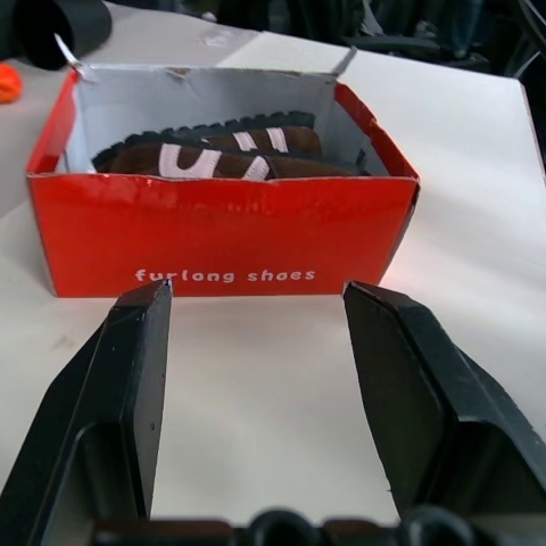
Input: Teleop here, how wide is the open red shoebox at (220, 239) so I can set the jaws?
A. 318 millimetres B. 192 millimetres
Output: B
